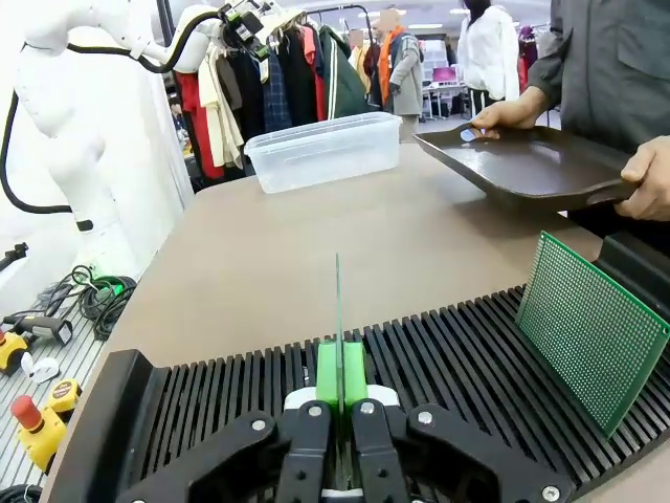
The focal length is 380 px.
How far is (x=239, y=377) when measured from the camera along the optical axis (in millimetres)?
262

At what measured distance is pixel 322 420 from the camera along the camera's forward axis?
114mm

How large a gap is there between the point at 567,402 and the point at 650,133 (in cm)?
42.9

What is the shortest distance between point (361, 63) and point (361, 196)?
3.571 metres

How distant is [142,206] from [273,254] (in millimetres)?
1621

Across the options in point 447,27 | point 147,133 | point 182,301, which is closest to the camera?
point 182,301

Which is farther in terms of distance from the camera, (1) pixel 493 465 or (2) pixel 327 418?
(2) pixel 327 418

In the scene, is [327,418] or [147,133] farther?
[147,133]

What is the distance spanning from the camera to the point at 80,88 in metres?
1.466

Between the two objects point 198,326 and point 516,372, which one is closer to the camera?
point 516,372

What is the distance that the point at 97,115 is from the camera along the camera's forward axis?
5.078ft

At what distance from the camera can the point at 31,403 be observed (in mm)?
342

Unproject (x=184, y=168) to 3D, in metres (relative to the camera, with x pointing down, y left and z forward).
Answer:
(-0.564, 0.910, 2.107)

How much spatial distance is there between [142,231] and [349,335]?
1886 millimetres

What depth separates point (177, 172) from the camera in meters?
1.998

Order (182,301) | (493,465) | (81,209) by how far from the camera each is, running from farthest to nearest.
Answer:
(81,209) > (182,301) > (493,465)

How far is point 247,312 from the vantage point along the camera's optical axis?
1.227 feet

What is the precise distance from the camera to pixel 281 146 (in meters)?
0.689

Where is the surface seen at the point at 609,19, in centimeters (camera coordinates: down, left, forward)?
(-34.2, -38.6, 34.7)

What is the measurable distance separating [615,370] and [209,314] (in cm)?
36.1

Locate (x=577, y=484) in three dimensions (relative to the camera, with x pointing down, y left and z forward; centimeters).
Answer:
(11.4, -12.4, 14.1)

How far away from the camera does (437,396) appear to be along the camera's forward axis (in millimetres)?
222

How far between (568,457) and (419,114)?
3303 millimetres
